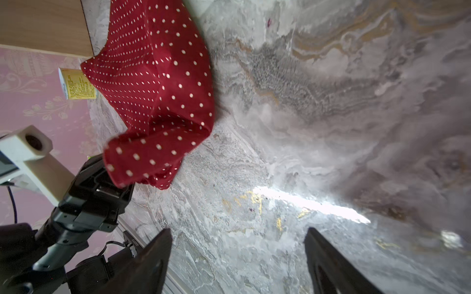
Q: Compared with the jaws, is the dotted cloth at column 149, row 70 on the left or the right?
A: left
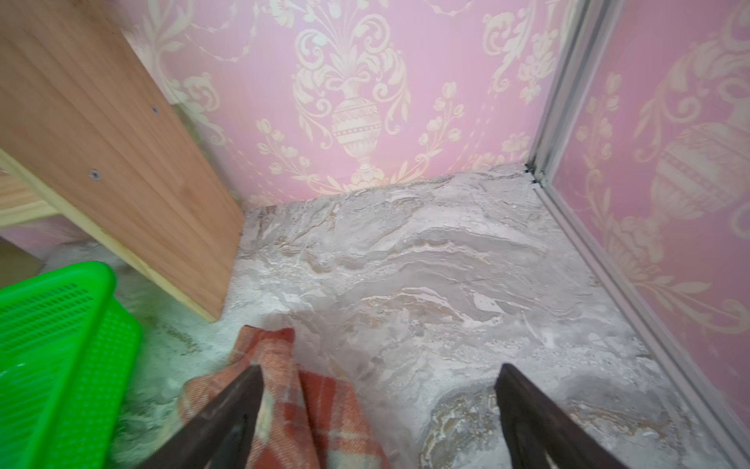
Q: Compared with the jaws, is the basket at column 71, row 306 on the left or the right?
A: left
